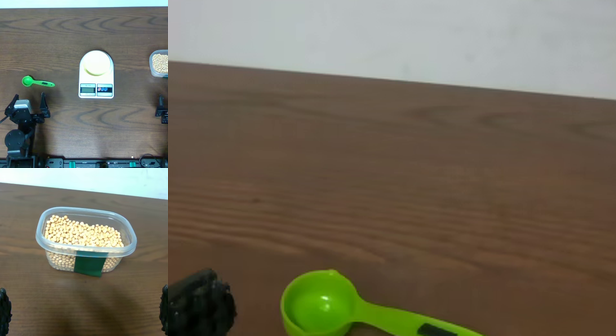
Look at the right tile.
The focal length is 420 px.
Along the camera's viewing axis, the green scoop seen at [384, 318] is 265 millimetres out.
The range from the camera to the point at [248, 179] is 408 millimetres.
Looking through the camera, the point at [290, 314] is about 265 millimetres away.
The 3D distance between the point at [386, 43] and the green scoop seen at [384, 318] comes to 418 millimetres.
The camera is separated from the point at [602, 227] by 358 millimetres.
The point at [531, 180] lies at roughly 416 millimetres from the camera.
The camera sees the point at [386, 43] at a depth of 585 millimetres.
